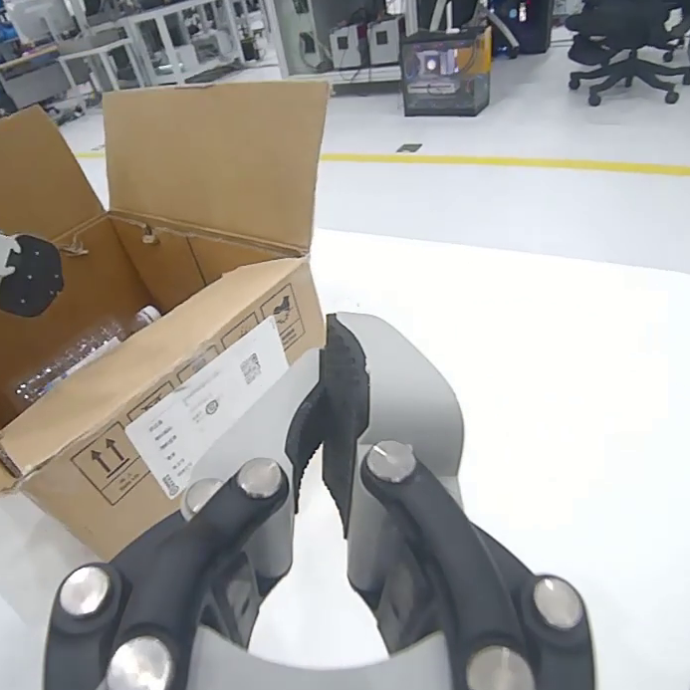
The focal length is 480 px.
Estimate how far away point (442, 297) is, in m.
0.55
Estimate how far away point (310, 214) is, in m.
0.36
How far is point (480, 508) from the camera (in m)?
0.36
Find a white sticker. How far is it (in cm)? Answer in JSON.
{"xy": [174, 434], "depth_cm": 30.8}
